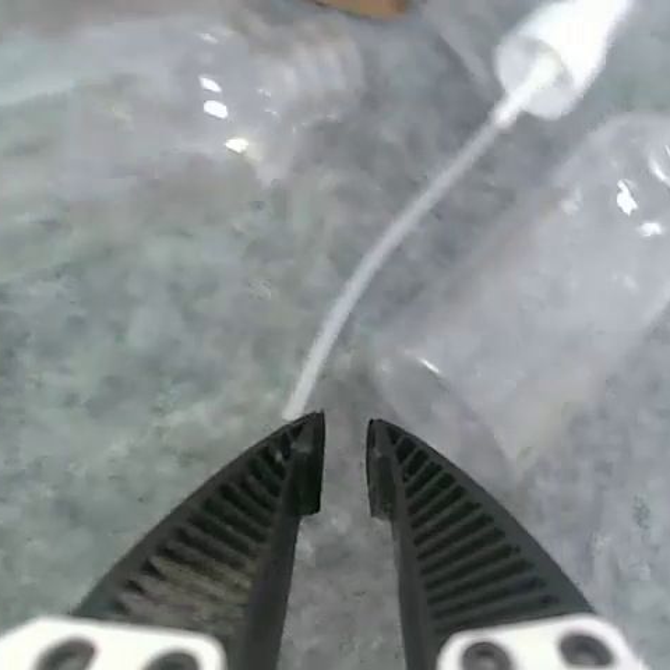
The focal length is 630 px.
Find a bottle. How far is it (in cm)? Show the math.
Pixel: (511, 342)
Endpoints: (497, 225), (630, 347)
Size in pixels = sqrt((630 - 497)^2 + (347 - 225)^2) = 180 px
Actual size: about 5.0 cm
Depth = focal length * actual size / size in pixels = 630 * 5.0 / 180 = 17.5 cm
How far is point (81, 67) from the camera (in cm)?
14.1
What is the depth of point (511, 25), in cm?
17.4
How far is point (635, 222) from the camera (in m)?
0.178
